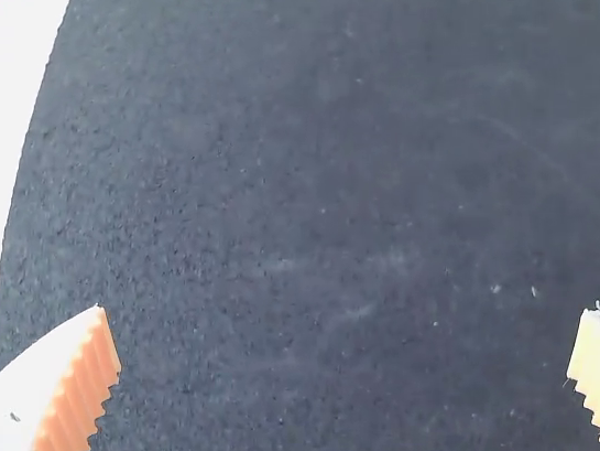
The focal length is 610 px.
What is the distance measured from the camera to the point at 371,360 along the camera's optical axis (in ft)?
0.924

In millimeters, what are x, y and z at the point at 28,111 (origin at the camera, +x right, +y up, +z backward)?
(-199, 81, -389)

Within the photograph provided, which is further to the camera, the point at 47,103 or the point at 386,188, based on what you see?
the point at 47,103

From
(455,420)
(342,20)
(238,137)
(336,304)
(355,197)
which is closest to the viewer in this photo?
(455,420)

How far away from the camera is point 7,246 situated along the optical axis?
13.23 inches

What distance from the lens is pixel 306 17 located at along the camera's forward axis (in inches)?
15.17

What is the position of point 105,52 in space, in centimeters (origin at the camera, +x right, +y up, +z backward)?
(-14.1, 12.2, -39.6)

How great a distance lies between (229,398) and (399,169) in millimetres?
150

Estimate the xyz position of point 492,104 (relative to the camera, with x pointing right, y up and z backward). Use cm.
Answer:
(11.3, 7.2, -33.8)

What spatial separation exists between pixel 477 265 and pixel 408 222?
0.138ft

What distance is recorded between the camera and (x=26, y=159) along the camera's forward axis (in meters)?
0.364

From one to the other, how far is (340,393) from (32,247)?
20.1 centimetres

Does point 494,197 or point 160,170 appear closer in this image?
point 494,197

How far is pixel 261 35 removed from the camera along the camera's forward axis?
382mm

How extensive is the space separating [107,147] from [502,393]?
0.875ft

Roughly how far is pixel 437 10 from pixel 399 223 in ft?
0.530

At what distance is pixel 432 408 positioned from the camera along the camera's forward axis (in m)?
0.268

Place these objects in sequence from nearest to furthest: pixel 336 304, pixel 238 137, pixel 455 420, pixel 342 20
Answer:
pixel 455 420 → pixel 336 304 → pixel 238 137 → pixel 342 20

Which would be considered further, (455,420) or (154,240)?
(154,240)

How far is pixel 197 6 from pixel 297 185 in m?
0.172

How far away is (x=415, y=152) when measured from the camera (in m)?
0.329

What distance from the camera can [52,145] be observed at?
36.5 cm

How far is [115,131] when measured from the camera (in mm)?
362
